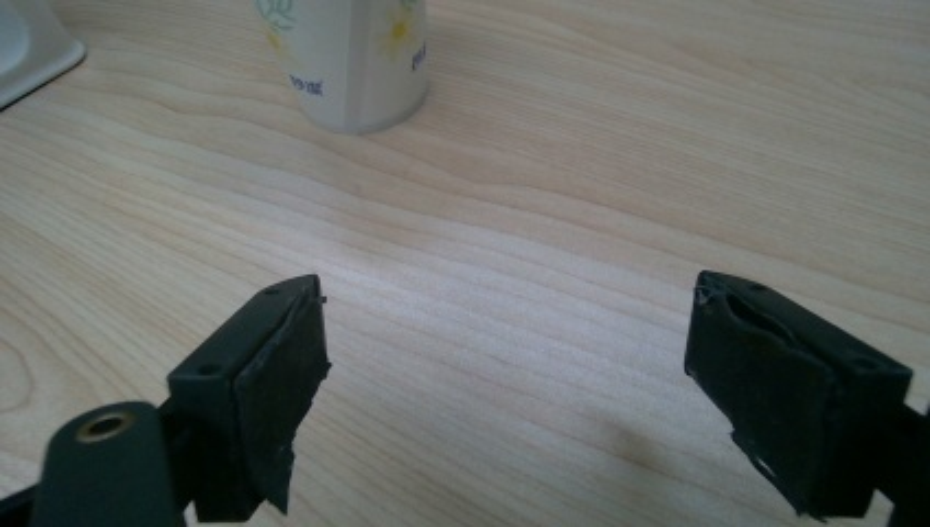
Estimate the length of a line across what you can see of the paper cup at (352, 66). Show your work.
True size ≈ 5.2 cm
Endpoints: (281, 66), (426, 66)
Apparent size = 426 - 281 = 145 px
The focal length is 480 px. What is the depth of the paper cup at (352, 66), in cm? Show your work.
Depth = focal length · true size / apparent size = 480 · 5.2 / 145 = 17.2 cm
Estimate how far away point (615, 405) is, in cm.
12.2
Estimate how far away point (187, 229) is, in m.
0.16
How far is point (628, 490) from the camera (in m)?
0.11
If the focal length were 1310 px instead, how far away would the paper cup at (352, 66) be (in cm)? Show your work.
Depth = focal length · true size / apparent size = 1310 · 5.2 / 145 = 47.0 cm
